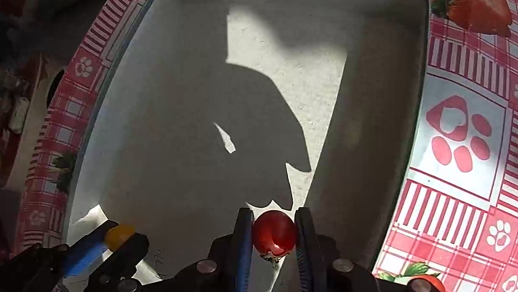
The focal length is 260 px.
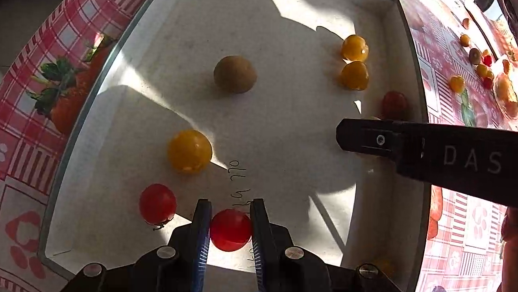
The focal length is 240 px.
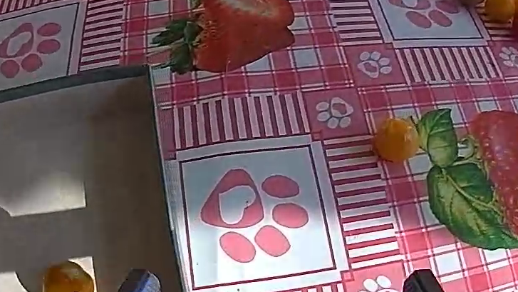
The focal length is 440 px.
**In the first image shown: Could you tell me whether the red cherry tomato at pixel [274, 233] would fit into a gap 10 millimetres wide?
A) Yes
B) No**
B) No

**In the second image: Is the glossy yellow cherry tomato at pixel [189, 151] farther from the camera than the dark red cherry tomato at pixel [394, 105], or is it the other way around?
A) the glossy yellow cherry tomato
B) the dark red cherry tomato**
B) the dark red cherry tomato

